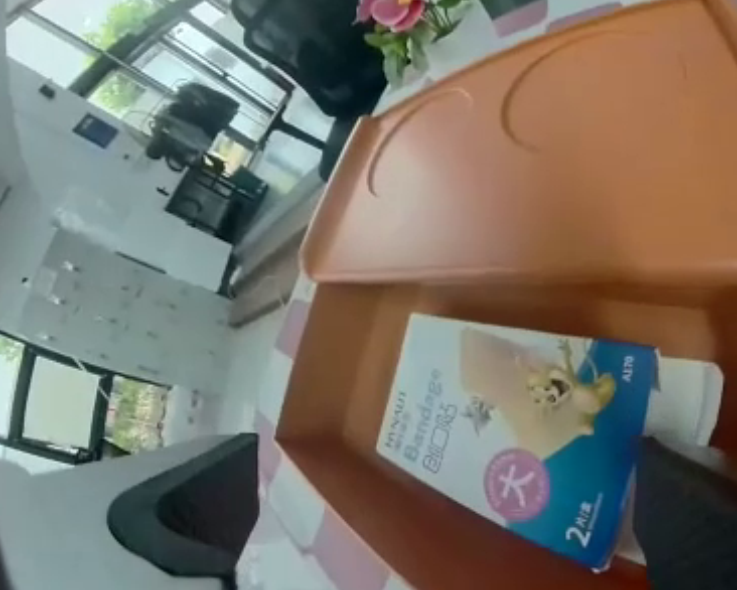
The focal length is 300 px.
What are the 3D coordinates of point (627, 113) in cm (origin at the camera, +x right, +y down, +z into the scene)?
(8.9, -6.7, 7.3)

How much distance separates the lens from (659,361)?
0.08 metres

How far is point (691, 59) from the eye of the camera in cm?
5.4

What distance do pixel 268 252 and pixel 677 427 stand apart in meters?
2.38

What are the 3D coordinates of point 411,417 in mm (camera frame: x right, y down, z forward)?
(22, 68, 160)

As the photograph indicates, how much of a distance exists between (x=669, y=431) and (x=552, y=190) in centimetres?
9.9

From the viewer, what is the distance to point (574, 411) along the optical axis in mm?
96

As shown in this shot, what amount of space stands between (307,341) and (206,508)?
0.455ft

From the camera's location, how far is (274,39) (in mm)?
1062

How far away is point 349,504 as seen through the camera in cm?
14.5

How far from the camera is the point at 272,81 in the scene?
4469 millimetres

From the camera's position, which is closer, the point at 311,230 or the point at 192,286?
the point at 311,230

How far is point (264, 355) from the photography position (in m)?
2.21

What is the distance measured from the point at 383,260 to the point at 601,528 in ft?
0.50

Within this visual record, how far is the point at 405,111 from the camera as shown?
0.663ft

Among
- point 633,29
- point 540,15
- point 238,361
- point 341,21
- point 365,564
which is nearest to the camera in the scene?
point 633,29

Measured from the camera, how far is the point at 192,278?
110.59 inches

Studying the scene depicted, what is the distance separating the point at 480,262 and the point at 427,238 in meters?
0.04

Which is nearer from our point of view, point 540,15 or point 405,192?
point 405,192

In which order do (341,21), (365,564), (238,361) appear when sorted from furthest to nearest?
1. (238,361)
2. (341,21)
3. (365,564)

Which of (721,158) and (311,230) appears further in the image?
(311,230)

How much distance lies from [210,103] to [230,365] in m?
3.04

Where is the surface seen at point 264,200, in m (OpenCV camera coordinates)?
(-1.027, -0.902, 2.942)
